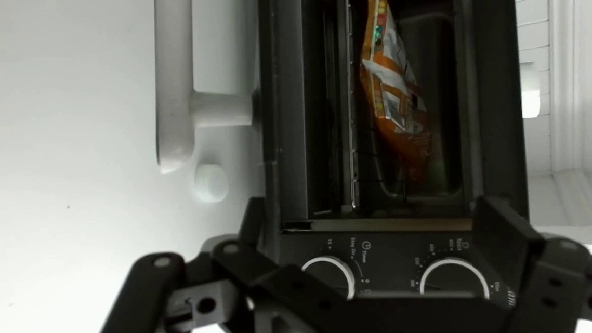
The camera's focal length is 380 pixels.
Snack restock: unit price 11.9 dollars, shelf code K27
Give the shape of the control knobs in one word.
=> Round
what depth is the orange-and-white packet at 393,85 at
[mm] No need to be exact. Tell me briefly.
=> Around 314 mm.
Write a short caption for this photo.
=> Snack packet in a toaster oven
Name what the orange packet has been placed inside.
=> A small black oven
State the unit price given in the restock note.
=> 11.9 dollars
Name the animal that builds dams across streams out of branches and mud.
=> Beaver
